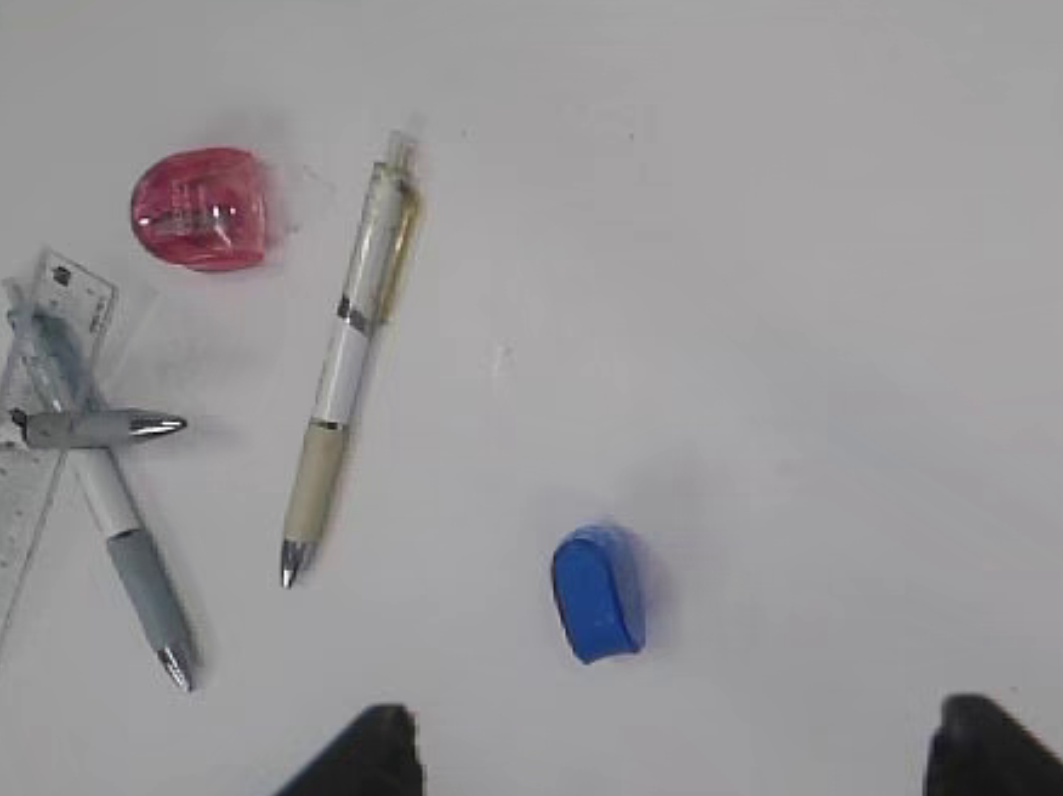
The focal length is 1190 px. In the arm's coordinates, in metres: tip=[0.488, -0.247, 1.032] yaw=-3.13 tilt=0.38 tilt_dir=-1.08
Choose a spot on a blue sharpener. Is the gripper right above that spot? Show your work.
Blue sharpener: at (593, 578)
Where the gripper would land: (794, 492)
Error right in the image ≈ -0.055 m
Error up in the image ≈ -0.022 m
Image right, in the arm's axes = (cos(yaw), sin(yaw)) = (cos(-3.13), sin(-3.13)) = (-1.000, -0.012)
Image up, in the arm's axes = (-sin(yaw), cos(yaw)) = (0.012, -1.000)
Move = error right * image right + error up * image up = -0.055 * (-1.000, -0.012) + (-0.022) * (0.012, -1.000) = (0.055, 0.023) m
Target = tip + move = (0.488, -0.247) + (0.055, 0.023) = (0.543, -0.224) m
Distance to move = sqrt(0.055^2 + 0.023^2) = 0.060 m
Lined up (within 0.02 m)? 0.060 >= 0.02, so no
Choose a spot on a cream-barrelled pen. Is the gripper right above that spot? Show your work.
Cream-barrelled pen: at (389, 214)
Where the gripper would land: (794, 492)
Error right in the image ≈ -0.128 m
Error up in the image ≈ 0.085 m
Image right, in the arm's axes = (cos(yaw), sin(yaw)) = (cos(-3.13), sin(-3.13)) = (-1.000, -0.012)
Image up, in the arm's axes = (-sin(yaw), cos(yaw)) = (0.012, -1.000)
Move = error right * image right + error up * image up = -0.128 * (-1.000, -0.012) + 0.085 * (0.012, -1.000) = (0.129, -0.083) m
Target = tip + move = (0.488, -0.247) + (0.129, -0.083) = (0.617, -0.330) m
Distance to move = sqrt(0.129^2 + (-0.083)^2) = 0.153 m
Lined up (within 0.02 m)? 0.153 >= 0.02, so no
